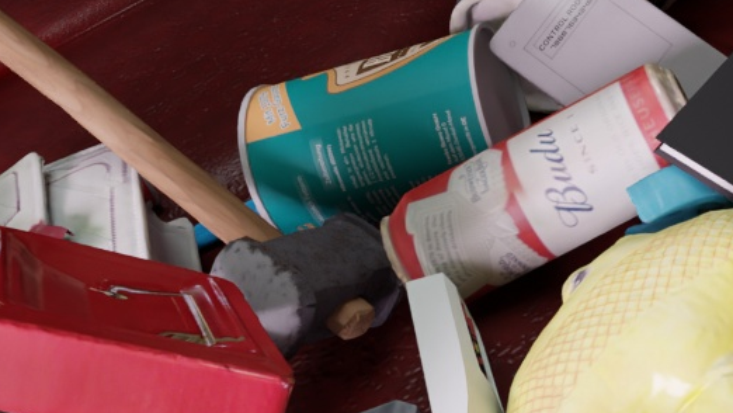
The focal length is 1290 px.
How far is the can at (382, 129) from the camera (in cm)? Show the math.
Edges: (244, 175), (524, 98)
Physical size: about 17.0 cm
Apparent size = sqrt((524 - 244)^2 + (175 - 98)^2) = 290 px
Depth = focal length * physical size / apparent size = 1290 * 17.0 / 290 = 75.6 cm
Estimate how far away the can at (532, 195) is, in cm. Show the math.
Edges: (388, 257), (685, 98)
Physical size: about 17.3 cm
Apparent size = sqrt((685 - 388)^2 + (257 - 98)^2) = 337 px
Depth = focal length * physical size / apparent size = 1290 * 17.3 / 337 = 66.2 cm
